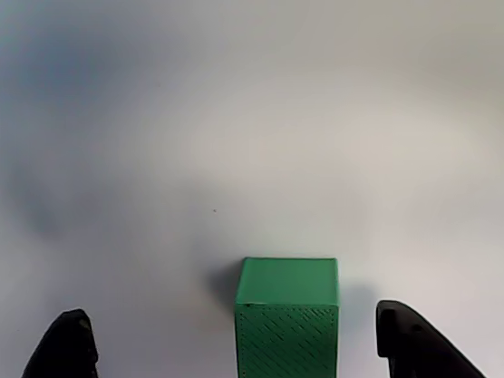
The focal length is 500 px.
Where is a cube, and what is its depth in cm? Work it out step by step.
Pixel: (287, 322)
Endpoints: (235, 323), (338, 323)
Size in pixels = 338 - 235 = 103 px
Real size ≈ 2.1 cm
Depth = focal length · real size / size in pixels = 500 · 2.1 / 103 = 10.2 cm
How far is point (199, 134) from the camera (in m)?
0.112
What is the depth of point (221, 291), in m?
0.125
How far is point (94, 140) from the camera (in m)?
0.113
